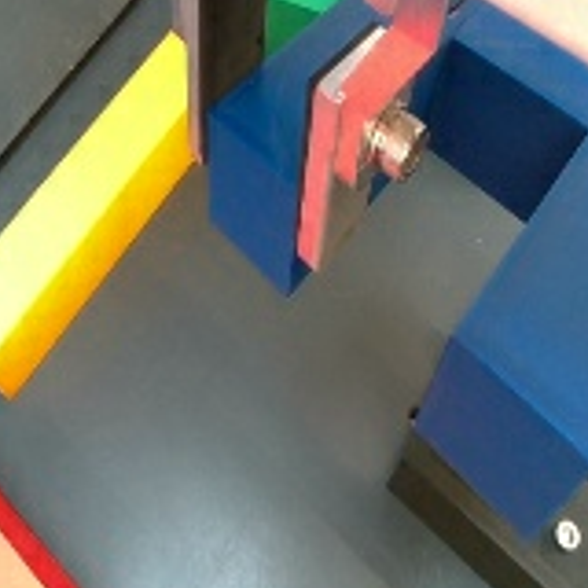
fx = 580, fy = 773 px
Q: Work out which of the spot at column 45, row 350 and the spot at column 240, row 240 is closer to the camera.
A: The spot at column 240, row 240.
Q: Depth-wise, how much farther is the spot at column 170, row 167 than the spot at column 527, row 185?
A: Approx. 14.2 centimeters.
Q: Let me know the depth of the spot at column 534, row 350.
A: Approx. 13.1 centimeters.
